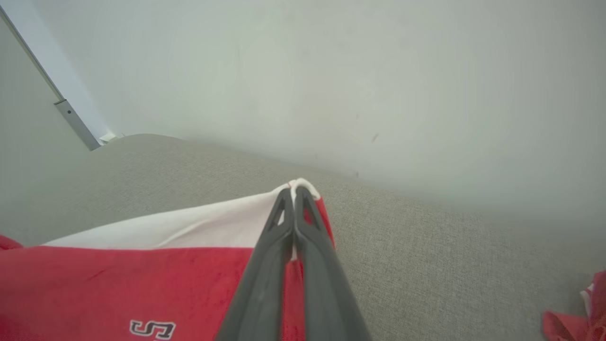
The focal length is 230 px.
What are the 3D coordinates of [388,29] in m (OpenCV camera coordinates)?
(0.115, -0.214, 0.308)

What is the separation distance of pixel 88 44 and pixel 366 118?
2.697 feet

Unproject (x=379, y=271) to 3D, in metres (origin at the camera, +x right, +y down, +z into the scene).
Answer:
(0.070, 0.075, 0.214)

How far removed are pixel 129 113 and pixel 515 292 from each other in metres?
0.975

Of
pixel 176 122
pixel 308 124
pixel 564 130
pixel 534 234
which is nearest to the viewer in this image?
pixel 534 234

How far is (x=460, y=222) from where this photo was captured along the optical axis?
0.253 m

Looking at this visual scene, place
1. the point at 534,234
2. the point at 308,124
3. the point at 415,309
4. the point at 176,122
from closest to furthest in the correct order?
the point at 415,309 → the point at 534,234 → the point at 308,124 → the point at 176,122

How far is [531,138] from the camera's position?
297mm

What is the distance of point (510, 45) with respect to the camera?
258 mm

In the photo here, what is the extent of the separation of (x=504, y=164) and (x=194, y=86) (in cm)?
61.9

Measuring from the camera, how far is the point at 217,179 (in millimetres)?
379

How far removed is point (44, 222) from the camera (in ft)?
1.129

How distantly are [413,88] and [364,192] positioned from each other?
0.169 m

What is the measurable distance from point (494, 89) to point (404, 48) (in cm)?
12.5

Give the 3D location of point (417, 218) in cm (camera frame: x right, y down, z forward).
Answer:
(13.1, 3.3, 26.5)

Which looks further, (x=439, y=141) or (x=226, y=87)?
(x=226, y=87)

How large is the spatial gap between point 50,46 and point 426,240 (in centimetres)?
117.1

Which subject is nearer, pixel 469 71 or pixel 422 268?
pixel 422 268

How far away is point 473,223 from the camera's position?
252mm

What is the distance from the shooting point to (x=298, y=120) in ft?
1.512

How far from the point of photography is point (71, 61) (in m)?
0.737

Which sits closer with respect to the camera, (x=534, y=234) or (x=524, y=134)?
(x=534, y=234)

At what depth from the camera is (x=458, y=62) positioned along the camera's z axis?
11.50 inches
